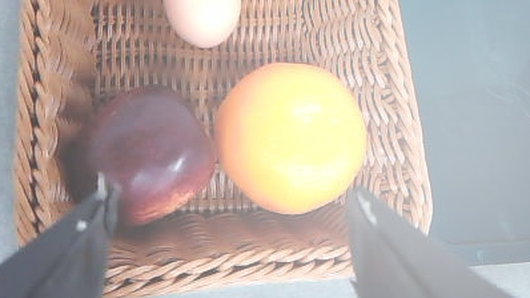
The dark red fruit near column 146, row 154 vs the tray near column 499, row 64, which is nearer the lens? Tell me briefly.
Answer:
Looks like the dark red fruit.
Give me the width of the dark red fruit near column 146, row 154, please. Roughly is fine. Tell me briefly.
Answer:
Best guess: 3 inches.
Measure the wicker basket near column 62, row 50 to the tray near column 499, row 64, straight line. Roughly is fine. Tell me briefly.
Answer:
11 inches or so.
